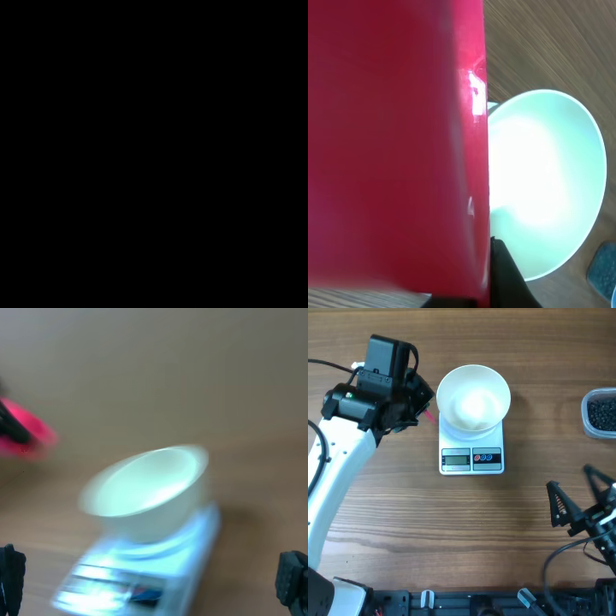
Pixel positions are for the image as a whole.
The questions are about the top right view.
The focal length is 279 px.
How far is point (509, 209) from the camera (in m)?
0.31
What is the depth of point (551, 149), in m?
0.30
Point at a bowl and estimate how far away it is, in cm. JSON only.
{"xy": [551, 183], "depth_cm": 31.2}
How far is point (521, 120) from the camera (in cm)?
28.5
